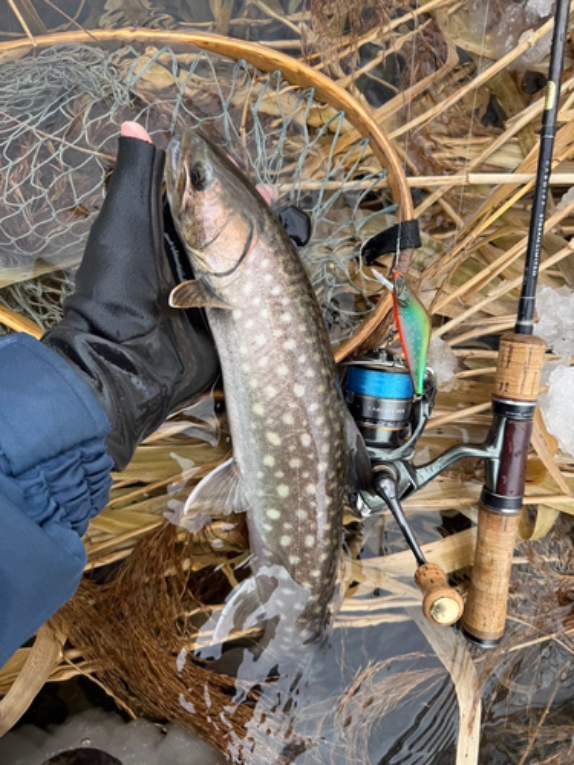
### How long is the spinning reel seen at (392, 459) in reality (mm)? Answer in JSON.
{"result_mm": 147}

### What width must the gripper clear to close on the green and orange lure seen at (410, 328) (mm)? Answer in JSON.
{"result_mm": 15}

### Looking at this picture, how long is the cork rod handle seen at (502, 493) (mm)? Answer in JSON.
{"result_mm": 171}

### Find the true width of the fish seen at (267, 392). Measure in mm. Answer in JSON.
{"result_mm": 57}

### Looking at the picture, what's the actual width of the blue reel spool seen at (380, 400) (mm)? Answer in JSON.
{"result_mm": 48}

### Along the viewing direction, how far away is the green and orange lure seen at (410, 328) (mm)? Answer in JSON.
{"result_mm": 373}

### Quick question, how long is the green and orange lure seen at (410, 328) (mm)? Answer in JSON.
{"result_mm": 60}

